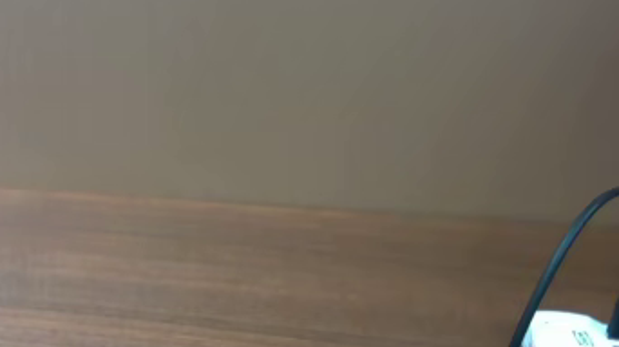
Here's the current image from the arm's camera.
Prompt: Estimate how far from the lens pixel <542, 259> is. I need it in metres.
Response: Roughly 0.545 metres.

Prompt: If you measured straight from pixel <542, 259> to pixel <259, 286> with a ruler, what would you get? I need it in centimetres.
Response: Roughly 26.2 centimetres.

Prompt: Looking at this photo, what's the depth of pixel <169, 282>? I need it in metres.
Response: Roughly 0.478 metres.

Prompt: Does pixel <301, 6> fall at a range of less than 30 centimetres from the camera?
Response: No.

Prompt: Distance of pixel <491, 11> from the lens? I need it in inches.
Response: Roughly 21.7 inches.

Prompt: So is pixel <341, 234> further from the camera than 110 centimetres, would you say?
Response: No.

